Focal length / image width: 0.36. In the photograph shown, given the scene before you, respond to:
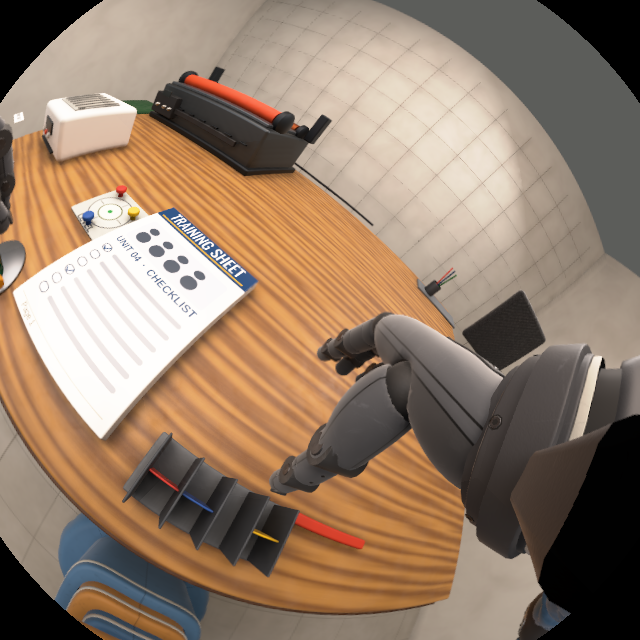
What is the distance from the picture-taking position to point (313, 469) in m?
0.096

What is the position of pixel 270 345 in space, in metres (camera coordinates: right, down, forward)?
(-0.097, 0.050, 0.450)

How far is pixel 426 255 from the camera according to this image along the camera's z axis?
2.014 metres

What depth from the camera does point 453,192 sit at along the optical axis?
62.70 inches

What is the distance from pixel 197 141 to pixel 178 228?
724 mm

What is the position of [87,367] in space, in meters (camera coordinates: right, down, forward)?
(-0.313, 0.064, 0.197)

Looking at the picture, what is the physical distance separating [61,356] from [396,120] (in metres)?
2.357

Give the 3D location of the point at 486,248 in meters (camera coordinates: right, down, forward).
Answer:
(1.573, -0.675, 1.737)

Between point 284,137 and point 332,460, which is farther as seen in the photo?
point 284,137

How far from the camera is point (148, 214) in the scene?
1.373 feet

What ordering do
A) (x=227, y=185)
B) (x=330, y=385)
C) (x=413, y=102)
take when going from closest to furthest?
(x=330, y=385)
(x=227, y=185)
(x=413, y=102)

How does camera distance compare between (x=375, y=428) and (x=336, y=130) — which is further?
(x=336, y=130)

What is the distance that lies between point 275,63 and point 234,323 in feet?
8.823

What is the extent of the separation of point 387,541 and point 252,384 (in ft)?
1.451

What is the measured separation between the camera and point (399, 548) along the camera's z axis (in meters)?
0.314

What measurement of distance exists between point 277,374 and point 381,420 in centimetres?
36.5

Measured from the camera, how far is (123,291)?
0.283 meters

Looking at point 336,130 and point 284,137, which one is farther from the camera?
point 336,130

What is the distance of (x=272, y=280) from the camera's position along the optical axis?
558mm

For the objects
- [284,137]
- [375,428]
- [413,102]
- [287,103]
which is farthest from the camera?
[287,103]

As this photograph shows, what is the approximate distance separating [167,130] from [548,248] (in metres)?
3.094

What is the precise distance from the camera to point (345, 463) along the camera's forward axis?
0.284 feet

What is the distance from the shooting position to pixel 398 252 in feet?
6.890
